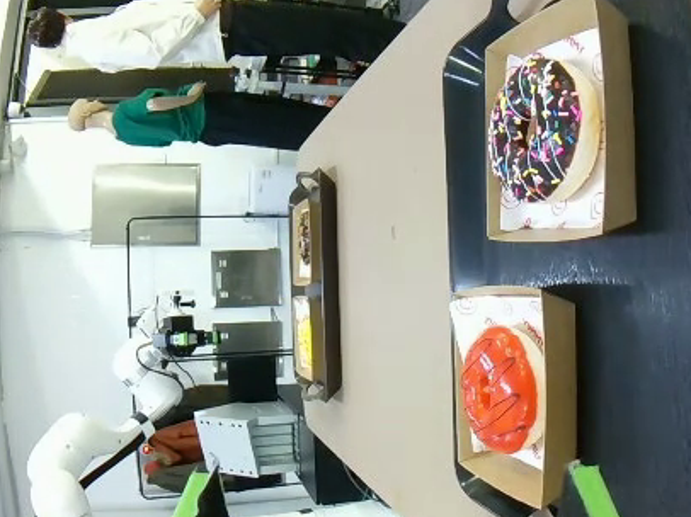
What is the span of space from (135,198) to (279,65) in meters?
1.796

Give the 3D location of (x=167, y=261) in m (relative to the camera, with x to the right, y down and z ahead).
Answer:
(-1.281, 0.006, 4.340)

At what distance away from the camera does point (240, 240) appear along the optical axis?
447.8 cm

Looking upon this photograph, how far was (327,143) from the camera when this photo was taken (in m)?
1.054

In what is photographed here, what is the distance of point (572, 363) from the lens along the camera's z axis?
374 millimetres

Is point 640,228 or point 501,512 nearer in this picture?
point 640,228

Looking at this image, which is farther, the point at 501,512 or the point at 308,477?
the point at 308,477

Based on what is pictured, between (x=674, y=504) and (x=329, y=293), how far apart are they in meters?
0.726

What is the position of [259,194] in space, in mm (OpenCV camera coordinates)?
(-629, -470, 4491)

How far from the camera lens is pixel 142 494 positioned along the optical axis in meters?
4.138

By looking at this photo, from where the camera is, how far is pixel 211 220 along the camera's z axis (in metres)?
4.443

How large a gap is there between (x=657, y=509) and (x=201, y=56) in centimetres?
240.5

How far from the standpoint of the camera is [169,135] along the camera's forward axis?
2.846 m

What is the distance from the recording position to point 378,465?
2.660 ft

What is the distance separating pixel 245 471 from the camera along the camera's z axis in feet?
7.188

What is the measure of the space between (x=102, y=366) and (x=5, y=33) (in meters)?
2.568
